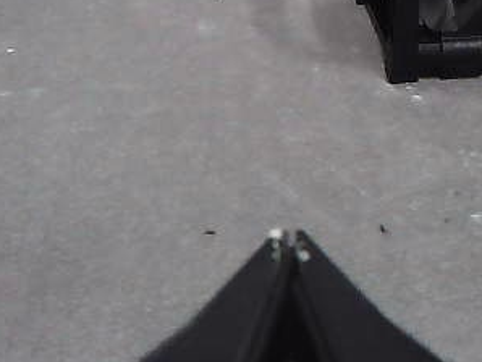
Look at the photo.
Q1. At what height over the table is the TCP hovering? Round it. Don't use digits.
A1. twelve centimetres

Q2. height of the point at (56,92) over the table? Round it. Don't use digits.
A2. zero centimetres

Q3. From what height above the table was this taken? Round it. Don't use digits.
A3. twenty-one centimetres

